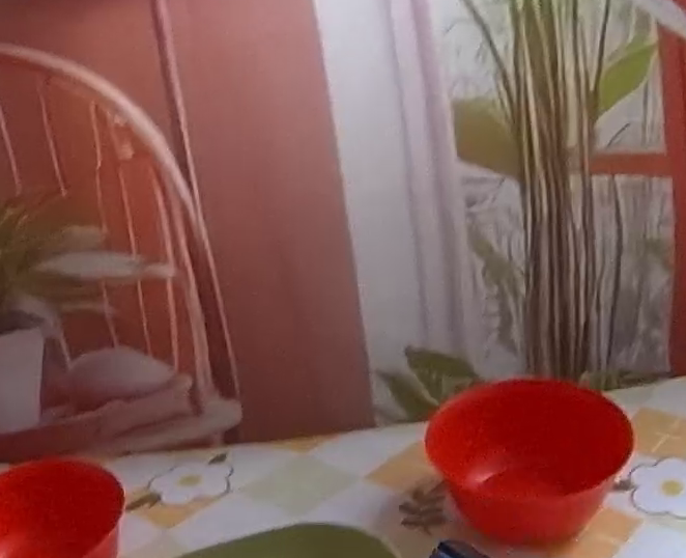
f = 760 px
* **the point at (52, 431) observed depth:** 62.3cm
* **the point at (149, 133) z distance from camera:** 54.8cm
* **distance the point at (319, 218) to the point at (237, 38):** 15.3cm
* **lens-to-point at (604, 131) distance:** 61.2cm
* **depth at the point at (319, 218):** 60.5cm
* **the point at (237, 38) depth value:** 53.5cm
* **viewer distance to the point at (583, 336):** 67.4cm
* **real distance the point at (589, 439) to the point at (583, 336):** 24.9cm
